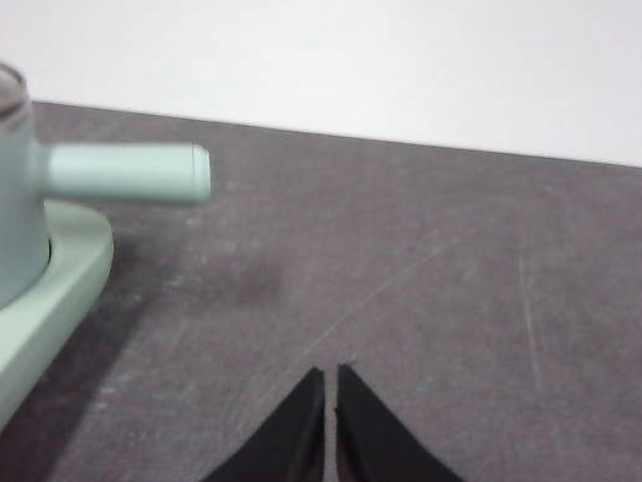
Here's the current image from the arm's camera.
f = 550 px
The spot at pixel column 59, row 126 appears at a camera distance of 64.6 cm.
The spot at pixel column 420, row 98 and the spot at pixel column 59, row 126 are 43.4 cm apart.
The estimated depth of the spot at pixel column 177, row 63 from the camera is 70.6 cm.
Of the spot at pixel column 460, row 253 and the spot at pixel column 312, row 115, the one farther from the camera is the spot at pixel column 312, row 115.
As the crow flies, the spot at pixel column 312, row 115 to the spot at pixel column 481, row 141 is 22.3 cm.
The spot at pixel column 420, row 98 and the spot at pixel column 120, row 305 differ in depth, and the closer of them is the spot at pixel column 120, row 305.
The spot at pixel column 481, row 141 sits 72.4 cm from the camera.
